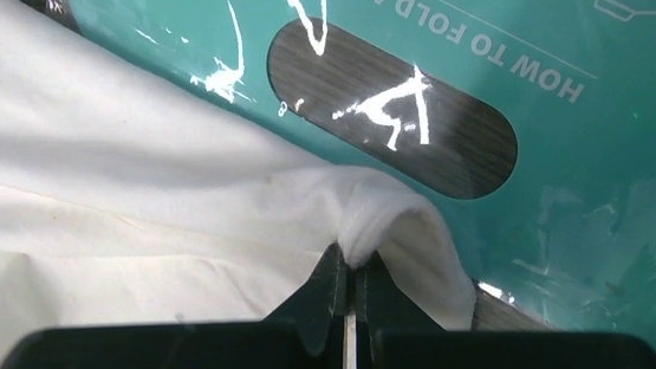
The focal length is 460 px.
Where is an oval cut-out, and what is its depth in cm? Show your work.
Pixel: (391, 107)
Edge pixels: (269, 44), (510, 173)
Size in pixels = √((510 - 269)² + (173 - 44)²) = 273 px
Actual size ≈ 8.5 cm
Distance from the camera = focal length × actual size / size in pixels = 460 × 8.5 / 273 = 14.3 cm
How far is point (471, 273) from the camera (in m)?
0.151
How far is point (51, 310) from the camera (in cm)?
20.2
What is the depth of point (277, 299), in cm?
16.7
